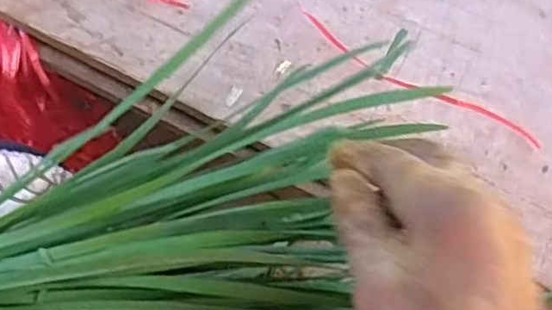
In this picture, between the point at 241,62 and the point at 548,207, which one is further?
the point at 241,62

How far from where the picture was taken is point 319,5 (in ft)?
1.736

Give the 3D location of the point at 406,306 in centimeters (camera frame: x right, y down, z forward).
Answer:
(4.7, 5.5, 23.1)

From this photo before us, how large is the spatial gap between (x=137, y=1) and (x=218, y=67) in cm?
9.3

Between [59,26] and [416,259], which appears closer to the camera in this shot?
[416,259]

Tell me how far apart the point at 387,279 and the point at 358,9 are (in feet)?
1.107

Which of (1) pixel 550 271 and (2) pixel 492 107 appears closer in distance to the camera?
(1) pixel 550 271

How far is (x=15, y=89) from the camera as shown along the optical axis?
20.09 inches

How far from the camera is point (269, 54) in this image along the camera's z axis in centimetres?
50.2

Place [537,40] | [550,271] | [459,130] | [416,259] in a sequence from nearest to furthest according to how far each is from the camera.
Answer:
1. [416,259]
2. [550,271]
3. [459,130]
4. [537,40]

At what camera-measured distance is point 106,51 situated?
19.13 inches

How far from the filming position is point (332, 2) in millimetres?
533

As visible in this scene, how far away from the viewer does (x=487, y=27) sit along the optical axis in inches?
20.89

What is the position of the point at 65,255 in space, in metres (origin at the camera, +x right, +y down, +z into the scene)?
(-0.098, 0.047, 0.296)

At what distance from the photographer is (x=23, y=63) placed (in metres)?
0.508

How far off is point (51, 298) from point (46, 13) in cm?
27.9

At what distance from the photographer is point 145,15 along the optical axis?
1.676 feet

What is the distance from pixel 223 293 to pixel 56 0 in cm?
31.1

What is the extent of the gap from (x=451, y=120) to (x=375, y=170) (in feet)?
0.763

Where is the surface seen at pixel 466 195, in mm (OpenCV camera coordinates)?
(70, 15, 237)

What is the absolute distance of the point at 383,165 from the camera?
0.264m

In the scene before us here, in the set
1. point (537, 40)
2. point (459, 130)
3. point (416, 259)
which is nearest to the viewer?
point (416, 259)
